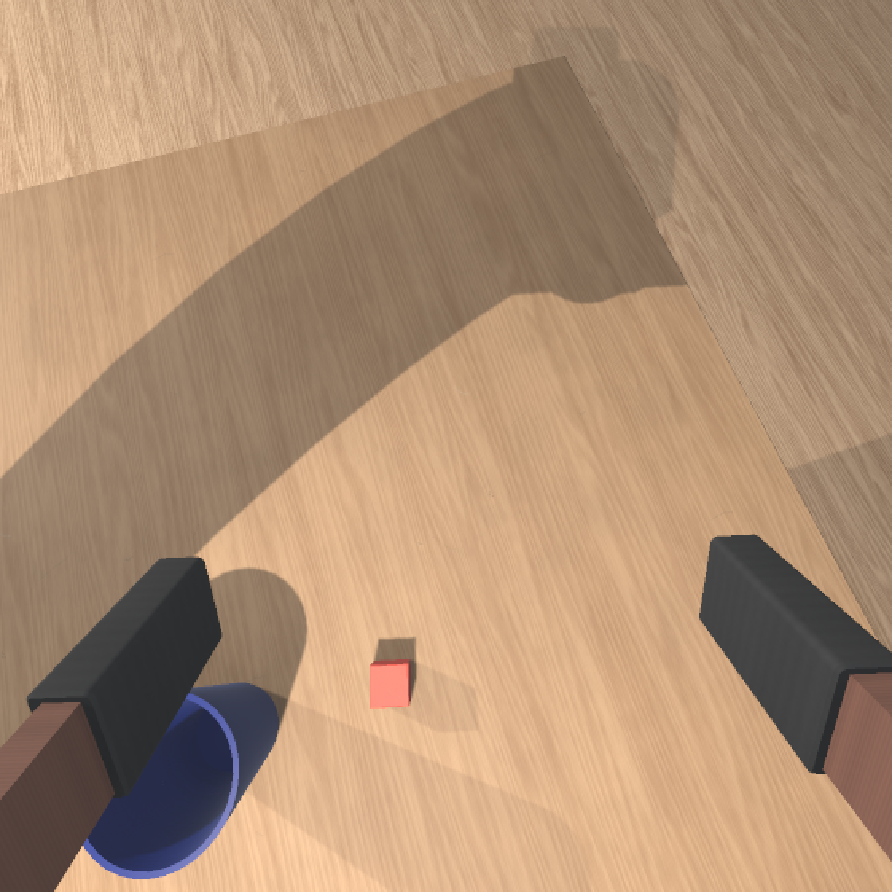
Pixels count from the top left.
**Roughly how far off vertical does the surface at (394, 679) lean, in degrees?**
90 deg

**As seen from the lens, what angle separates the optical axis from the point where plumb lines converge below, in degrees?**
16 deg

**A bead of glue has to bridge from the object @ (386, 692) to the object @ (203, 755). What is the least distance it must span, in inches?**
2.5 inches

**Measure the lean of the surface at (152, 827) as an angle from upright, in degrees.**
7 deg

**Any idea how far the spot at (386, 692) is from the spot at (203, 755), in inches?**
5.2 inches

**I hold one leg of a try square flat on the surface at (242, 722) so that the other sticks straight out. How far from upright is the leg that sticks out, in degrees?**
83 deg

